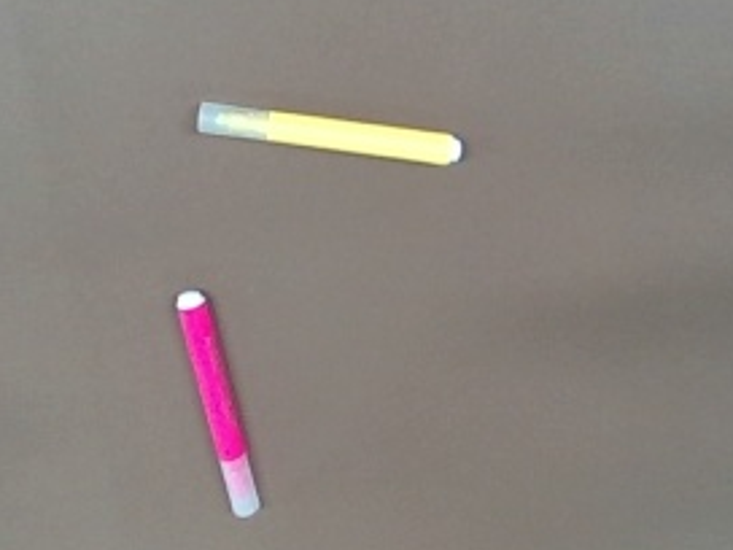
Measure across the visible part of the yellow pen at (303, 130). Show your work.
True size ≈ 13.5 cm
Edges: (197, 117), (462, 151)
Size in the image = √((462 - 197)² + (151 - 117)²) = 267 px
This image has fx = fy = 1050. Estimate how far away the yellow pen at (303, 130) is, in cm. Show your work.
Depth = focal length × true size / size in the image = 1050 × 13.5 / 267 = 53.1 cm
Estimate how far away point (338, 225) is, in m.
0.55
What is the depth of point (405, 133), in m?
0.53
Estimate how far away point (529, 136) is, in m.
0.53
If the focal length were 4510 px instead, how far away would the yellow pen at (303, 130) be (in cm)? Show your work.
Depth = focal length × true size / size in the image = 4510 × 13.5 / 267 = 228.0 cm
